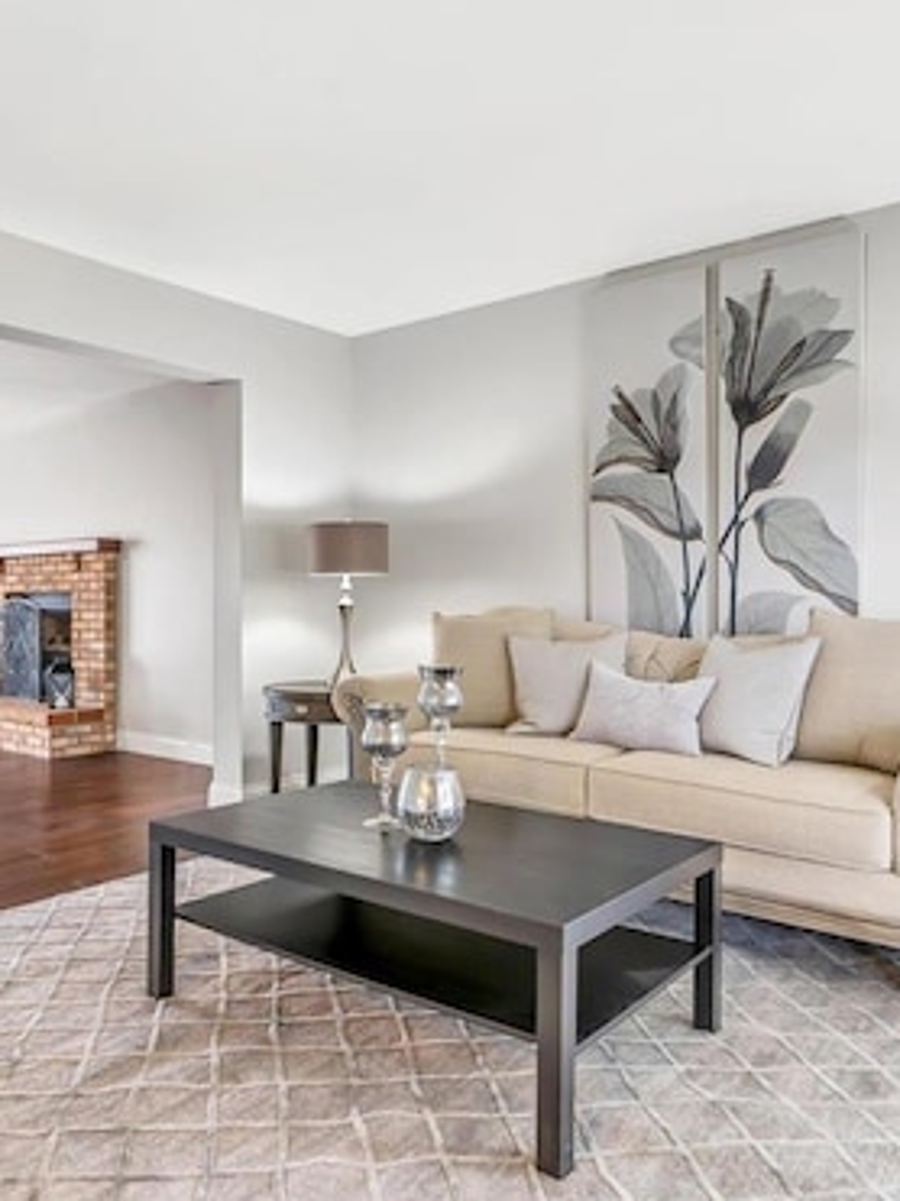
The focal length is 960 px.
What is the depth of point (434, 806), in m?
2.350
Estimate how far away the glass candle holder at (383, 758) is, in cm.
249.3
